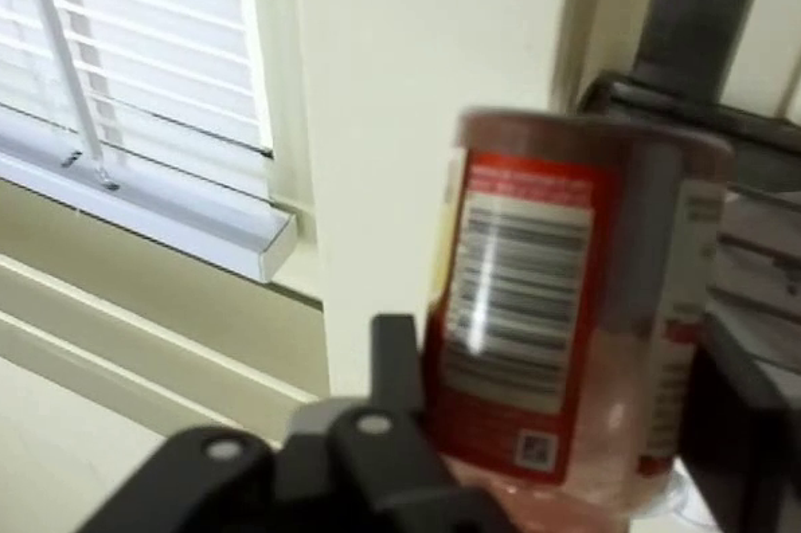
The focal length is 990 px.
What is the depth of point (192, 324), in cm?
68.0
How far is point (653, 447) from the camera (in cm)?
15.0
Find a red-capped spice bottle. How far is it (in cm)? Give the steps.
Location: (581, 218)
Edges: (427, 321), (687, 369)
Size in the image = sqrt((687 - 427)**2 + (369 - 321)**2) = 264 px
Physical size ~ 4.0 cm
Distance from the camera = focal length * physical size / size in the image = 990 * 4.0 / 264 = 15.0 cm
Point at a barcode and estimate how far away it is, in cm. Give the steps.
Location: (520, 251)
Edges: (496, 400), (530, 200)
Size in the image = sqrt((530 - 496)**2 + (400 - 200)**2) = 203 px
Physical size ~ 3.1 cm
Distance from the camera = focal length * physical size / size in the image = 990 * 3.1 / 203 = 15.1 cm
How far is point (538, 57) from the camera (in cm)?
28.3
